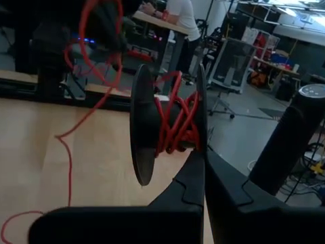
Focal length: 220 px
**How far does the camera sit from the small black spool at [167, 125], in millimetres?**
Somewhere near 116 millimetres.

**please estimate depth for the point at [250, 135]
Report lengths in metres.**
Around 2.801 metres.

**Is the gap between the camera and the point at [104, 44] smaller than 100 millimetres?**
No

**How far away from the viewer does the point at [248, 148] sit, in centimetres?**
It's 245.9 centimetres away.

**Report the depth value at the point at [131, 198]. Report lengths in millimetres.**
That's 361 millimetres.

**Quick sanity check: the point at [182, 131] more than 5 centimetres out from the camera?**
Yes

